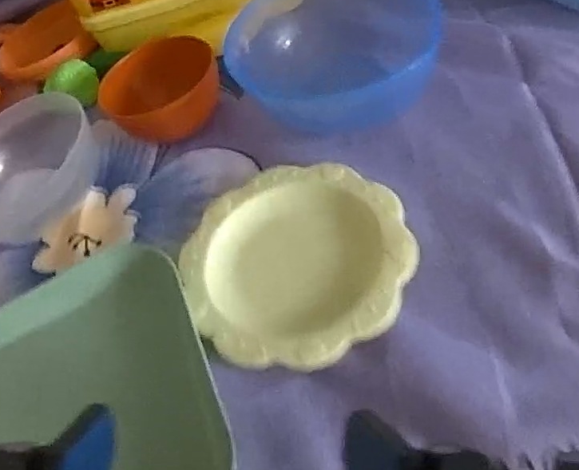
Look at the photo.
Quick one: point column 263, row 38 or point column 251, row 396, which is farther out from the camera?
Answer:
It's point column 263, row 38.
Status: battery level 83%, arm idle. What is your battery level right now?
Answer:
My battery level is 83%.
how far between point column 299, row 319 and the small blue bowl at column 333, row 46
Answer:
Roughly 16.6 cm in a straight line.
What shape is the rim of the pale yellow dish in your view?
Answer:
It is round with a wavy, scalloped edge.
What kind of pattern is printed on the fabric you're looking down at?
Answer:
A large flower print
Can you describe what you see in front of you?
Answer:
I see several colourful dishes and containers laid out on a purple cloth. A pale yellow plate sits near the middle, with a green tray-like item at the lower left and a translucent blue bowl above. Orange containers, a cloudy clear bowl and part of something yellow are gathered at the upper left.
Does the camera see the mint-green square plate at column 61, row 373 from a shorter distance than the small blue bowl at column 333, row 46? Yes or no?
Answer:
Yes
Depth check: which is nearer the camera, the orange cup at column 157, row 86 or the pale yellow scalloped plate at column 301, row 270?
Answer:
The pale yellow scalloped plate is closest.
